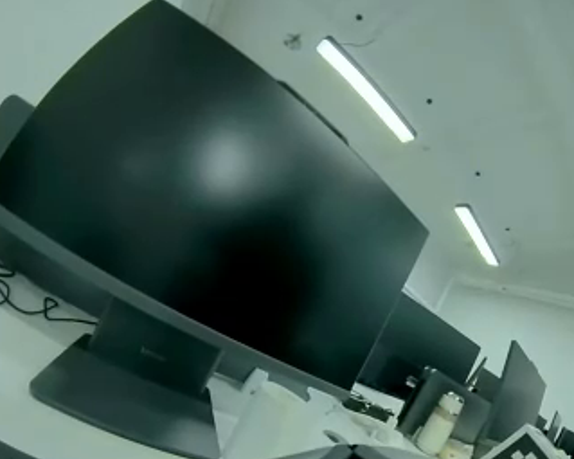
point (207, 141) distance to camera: 319 mm
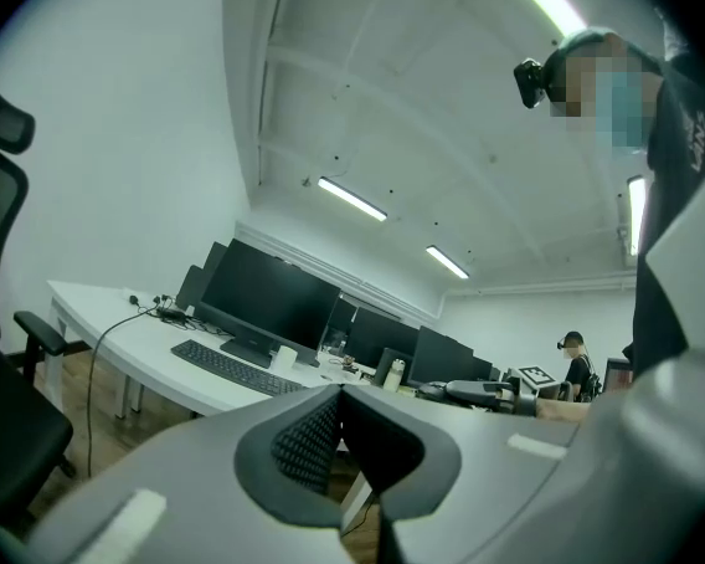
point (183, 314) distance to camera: 624 mm
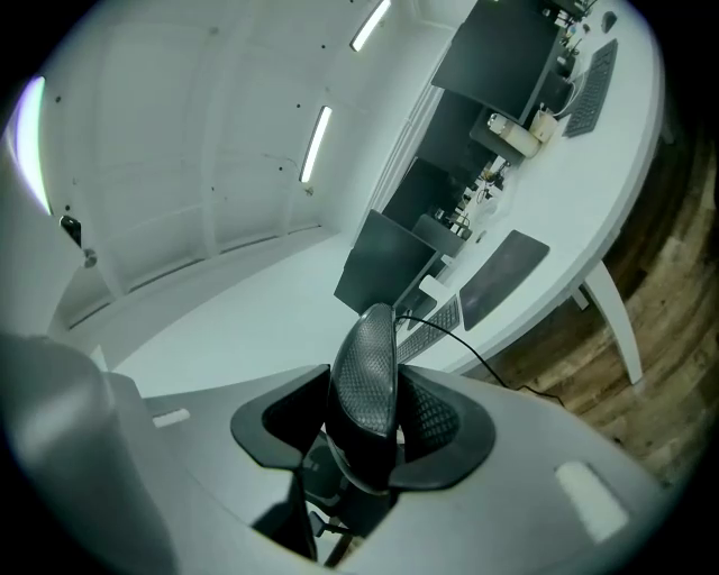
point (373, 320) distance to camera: 110 mm
